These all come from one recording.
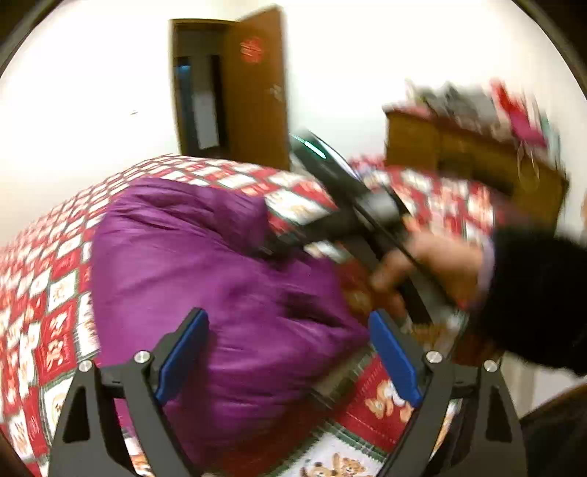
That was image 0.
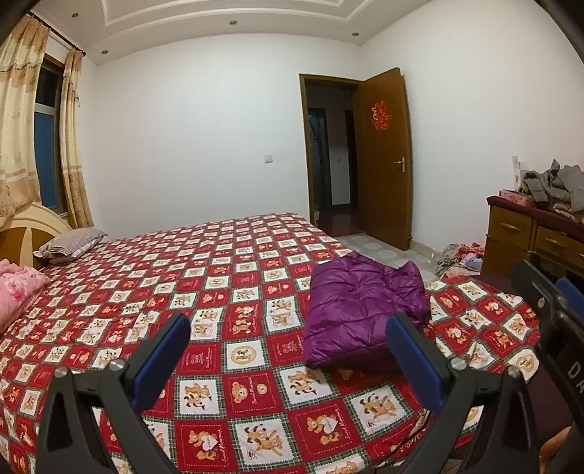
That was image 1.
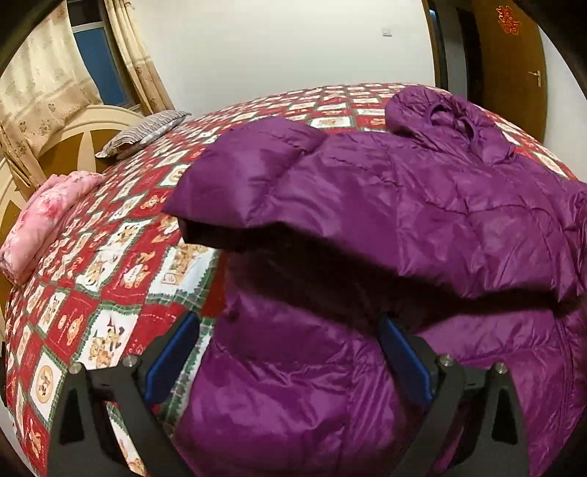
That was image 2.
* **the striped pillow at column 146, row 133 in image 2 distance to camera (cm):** 94
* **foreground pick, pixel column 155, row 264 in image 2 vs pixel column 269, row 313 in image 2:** pixel column 269, row 313 in image 2
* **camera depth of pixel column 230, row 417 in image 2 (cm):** 8
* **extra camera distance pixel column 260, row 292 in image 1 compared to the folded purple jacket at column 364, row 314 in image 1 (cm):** 26
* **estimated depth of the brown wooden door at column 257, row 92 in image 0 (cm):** 199
